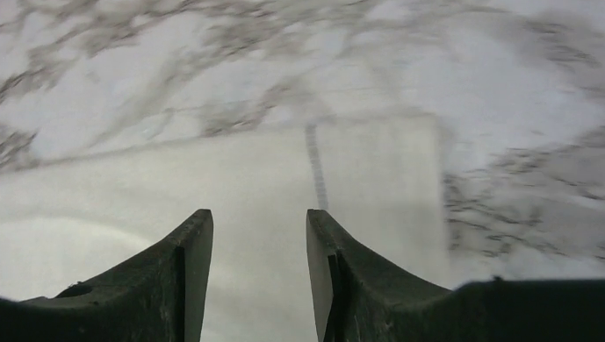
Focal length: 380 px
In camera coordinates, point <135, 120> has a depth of 284 mm.
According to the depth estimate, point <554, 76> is 217 mm from the camera.
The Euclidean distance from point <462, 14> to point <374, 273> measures 200 mm.
